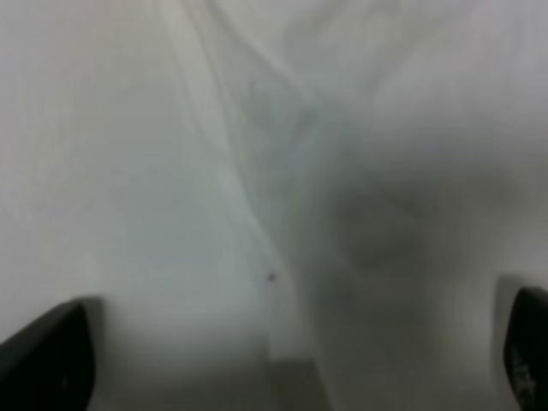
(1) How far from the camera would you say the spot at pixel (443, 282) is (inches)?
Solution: That's 5 inches.
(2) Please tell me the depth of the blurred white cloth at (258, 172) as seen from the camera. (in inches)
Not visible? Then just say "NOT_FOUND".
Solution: Approximately 5 inches.
